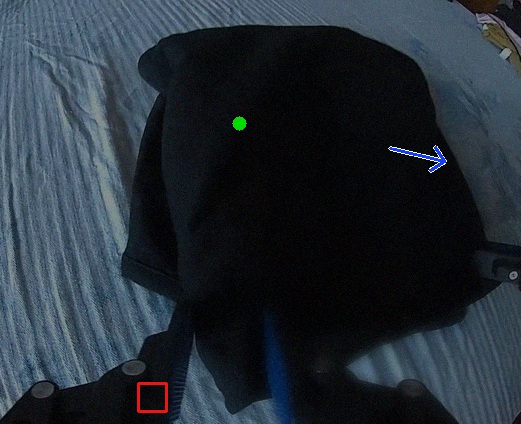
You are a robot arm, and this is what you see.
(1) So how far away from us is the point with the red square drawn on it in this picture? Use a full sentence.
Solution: The point with the red square drawn on it is at a depth of 2.5 inches.
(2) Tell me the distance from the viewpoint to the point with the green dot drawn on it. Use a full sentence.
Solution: The z-distance from the camera to the point with the green dot drawn on it is 5.3 inches.
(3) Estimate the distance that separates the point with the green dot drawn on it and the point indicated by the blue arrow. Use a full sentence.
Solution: The distance separating the point with the green dot drawn on it and the point indicated by the blue arrow is roughly 6.1 inches.
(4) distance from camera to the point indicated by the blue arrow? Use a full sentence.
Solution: The z-distance from the camera to the point indicated by the blue arrow is 7.5 inches.
